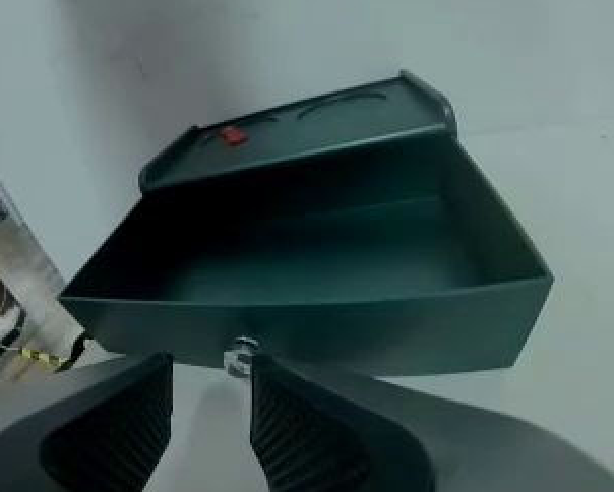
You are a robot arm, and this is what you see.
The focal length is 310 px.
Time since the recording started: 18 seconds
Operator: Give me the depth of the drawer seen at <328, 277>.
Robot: 201 mm.
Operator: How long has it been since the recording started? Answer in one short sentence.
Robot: It has been 18 seconds since the recording started.
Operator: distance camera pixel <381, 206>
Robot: 243 mm.
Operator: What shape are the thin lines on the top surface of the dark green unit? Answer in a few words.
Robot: Curved arcs
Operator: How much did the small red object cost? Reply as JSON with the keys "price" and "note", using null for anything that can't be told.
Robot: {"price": null, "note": "The photo doesn't show what the red object cost."}
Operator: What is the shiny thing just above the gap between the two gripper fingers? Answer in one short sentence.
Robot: It is a small, shiny knob on the front of the drawer.
